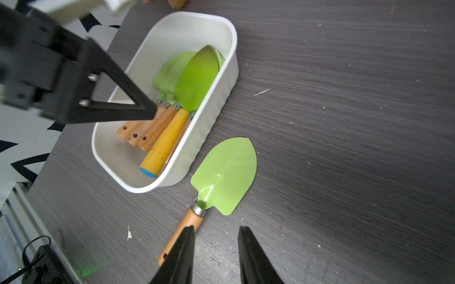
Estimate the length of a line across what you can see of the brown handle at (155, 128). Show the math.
True span ≈ 7.8 cm
Edges: (141, 148), (172, 106)
Span in the image = √((172 - 141)² + (148 - 106)²) = 52 px
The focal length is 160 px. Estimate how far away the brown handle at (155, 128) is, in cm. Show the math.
Distance from the camera = focal length × true span / span in the image = 160 × 7.8 / 52 = 24.0 cm
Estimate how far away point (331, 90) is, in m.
0.204
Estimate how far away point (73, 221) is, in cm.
30.4
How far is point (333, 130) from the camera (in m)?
0.191
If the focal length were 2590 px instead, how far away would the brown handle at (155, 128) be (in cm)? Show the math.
Distance from the camera = focal length × true span / span in the image = 2590 × 7.8 / 52 = 388.5 cm
